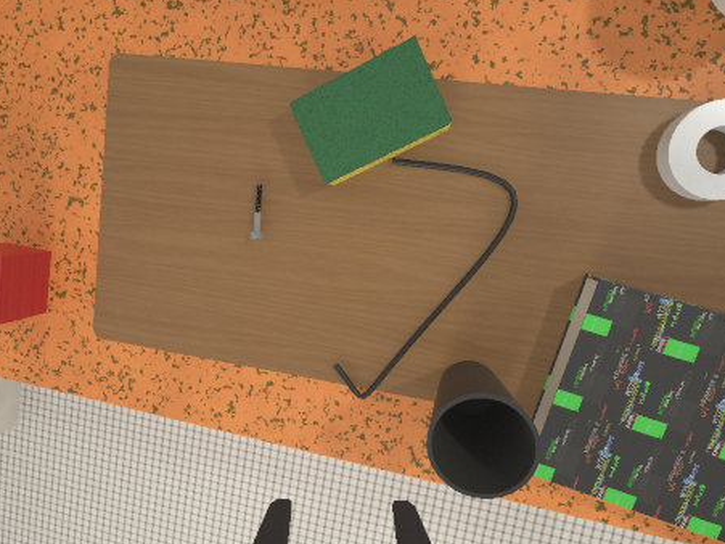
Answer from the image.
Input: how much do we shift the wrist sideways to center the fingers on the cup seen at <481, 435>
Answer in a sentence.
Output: The left-right offset of the cup seen at <481, 435> with respect to the end effector is 0.104 metres right.
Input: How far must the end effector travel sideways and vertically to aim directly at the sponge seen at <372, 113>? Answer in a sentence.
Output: The horizontal and vertical correction to target the sponge seen at <372, 113> is 0.021 metres right and 0.076 metres up.
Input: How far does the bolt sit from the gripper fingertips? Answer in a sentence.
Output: Distance from the claw tips to the bolt is estimated at 0.325 metres.
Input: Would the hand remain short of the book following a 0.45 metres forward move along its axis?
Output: no
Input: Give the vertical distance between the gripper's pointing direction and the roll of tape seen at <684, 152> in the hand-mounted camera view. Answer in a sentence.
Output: In the eye-in-hand camera, the up/down gap between the gripper's aim and the roll of tape is 0.053 metres up.
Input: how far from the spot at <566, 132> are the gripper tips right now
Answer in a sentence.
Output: From the end effector fingertips to the spot at <566, 132> it is 0.349 metres.
